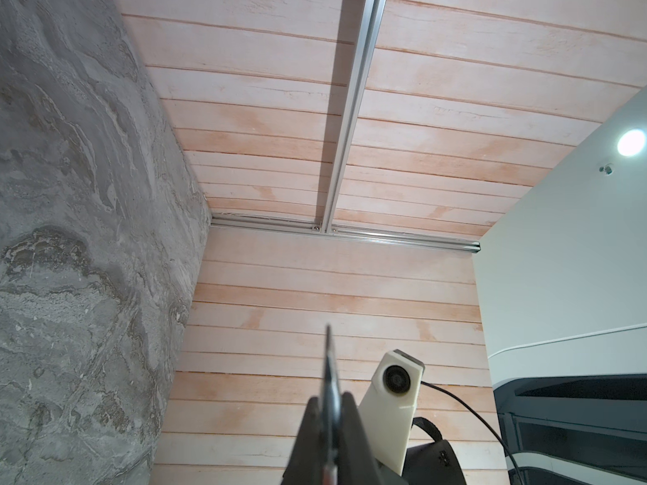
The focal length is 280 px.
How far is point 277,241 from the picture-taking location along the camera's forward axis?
0.957 meters

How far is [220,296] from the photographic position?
0.864 m

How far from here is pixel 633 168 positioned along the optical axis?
1.275 metres

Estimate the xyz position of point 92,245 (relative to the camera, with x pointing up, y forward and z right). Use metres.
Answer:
(-0.004, 0.400, -0.326)

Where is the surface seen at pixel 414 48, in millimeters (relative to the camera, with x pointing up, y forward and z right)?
(315, 492, 159)

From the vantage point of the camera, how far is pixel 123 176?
1.508ft

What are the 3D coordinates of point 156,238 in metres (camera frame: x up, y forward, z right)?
(0.006, 0.574, -0.338)

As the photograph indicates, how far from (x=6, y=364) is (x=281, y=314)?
2.016ft

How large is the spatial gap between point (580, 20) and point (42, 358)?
0.879 meters

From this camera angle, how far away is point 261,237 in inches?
37.64

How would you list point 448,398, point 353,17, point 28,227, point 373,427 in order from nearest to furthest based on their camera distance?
point 373,427, point 28,227, point 353,17, point 448,398

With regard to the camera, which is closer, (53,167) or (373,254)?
(53,167)

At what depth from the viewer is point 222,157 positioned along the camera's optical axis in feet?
2.390

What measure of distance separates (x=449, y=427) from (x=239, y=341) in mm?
655

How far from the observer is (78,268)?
380 millimetres

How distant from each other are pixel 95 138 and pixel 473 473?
109.8 cm

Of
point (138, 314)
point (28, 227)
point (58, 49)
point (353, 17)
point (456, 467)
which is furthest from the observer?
point (138, 314)

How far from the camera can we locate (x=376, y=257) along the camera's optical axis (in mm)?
971

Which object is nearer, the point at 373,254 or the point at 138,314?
the point at 138,314

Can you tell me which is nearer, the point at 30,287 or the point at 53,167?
the point at 30,287

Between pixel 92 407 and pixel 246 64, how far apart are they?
58.6cm

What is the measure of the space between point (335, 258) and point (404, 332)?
318mm

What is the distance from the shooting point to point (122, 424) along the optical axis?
19.67 inches
